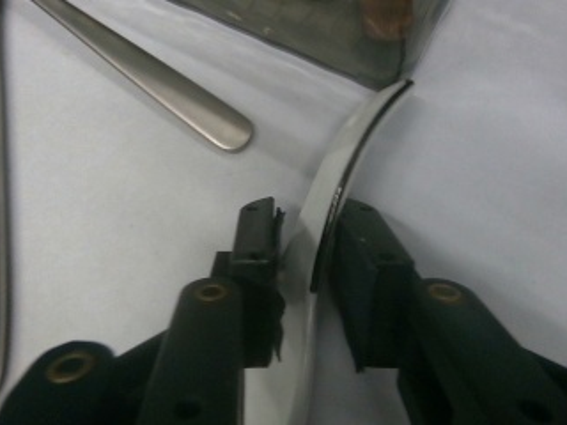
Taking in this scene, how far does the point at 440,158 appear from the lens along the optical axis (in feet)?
0.384

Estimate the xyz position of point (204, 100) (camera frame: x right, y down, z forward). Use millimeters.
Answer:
(-26, -37, 124)

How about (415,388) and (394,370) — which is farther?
(394,370)

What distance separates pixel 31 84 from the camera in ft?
0.429

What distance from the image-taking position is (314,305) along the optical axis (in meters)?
0.086

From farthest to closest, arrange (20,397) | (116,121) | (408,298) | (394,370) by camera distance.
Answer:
(116,121) → (394,370) → (408,298) → (20,397)

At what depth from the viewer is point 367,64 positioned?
11.5cm

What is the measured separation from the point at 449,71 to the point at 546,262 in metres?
0.064

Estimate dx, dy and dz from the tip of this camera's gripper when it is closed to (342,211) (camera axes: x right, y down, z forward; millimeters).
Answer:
(10, -7, -21)

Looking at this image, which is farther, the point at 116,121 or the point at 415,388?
the point at 116,121

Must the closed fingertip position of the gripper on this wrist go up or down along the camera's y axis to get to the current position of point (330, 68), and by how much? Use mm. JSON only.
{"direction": "up", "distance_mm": 53}

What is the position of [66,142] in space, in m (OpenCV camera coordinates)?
(-0.072, -0.023, 0.125)

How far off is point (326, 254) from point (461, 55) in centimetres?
8.5

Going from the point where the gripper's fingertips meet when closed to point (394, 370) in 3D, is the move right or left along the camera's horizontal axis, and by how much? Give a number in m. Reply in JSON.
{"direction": "right", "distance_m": 0.026}

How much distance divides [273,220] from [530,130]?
86 millimetres

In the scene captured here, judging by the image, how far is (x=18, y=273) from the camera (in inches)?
4.50

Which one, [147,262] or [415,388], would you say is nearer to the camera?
[415,388]

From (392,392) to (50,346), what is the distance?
0.319 feet

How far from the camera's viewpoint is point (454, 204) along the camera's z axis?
0.113 meters

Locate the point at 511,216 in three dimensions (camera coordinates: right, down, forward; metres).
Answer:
(0.065, 0.001, 0.112)

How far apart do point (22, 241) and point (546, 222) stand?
0.156 metres

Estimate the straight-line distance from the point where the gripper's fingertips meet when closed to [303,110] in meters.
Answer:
0.040

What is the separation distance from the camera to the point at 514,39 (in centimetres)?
12.6

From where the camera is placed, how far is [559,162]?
115 mm

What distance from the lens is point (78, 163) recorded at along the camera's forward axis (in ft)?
0.402

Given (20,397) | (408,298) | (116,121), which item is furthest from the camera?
(116,121)

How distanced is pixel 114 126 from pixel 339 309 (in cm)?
9.3
